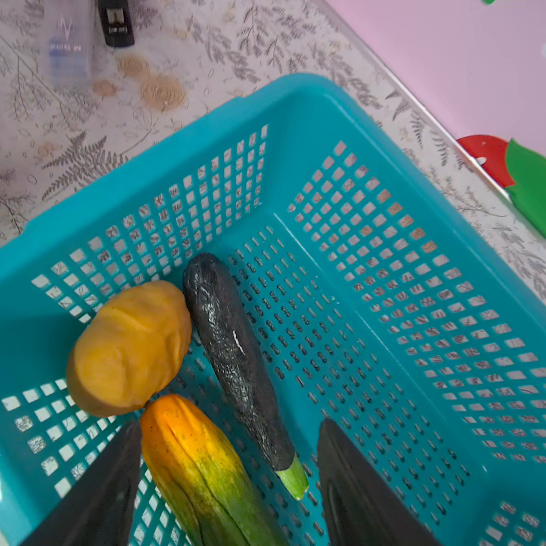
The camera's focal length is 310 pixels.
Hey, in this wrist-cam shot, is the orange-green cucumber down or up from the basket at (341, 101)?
down

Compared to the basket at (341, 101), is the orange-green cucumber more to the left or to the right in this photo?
left

